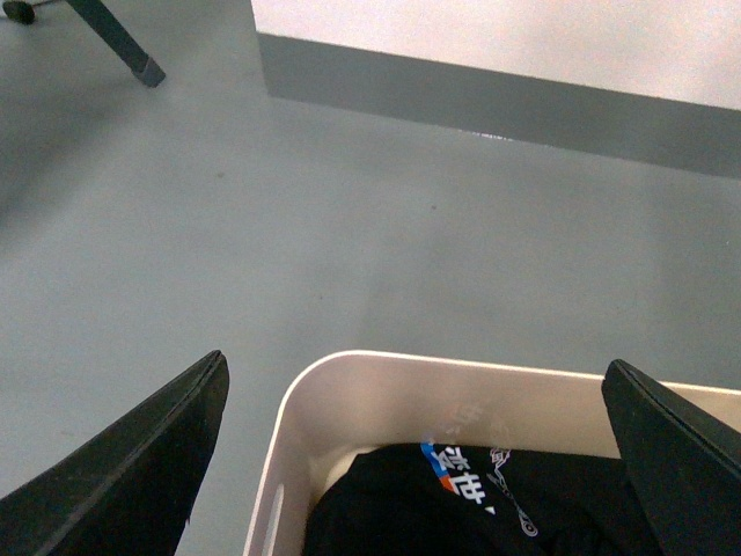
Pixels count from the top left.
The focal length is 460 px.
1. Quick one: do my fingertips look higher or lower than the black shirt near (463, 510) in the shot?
higher
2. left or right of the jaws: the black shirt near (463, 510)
right
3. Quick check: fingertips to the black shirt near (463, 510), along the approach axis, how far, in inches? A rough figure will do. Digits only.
8
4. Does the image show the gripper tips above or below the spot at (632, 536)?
above
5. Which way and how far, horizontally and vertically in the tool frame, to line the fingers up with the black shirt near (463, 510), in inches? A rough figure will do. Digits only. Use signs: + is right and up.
(3, -13)
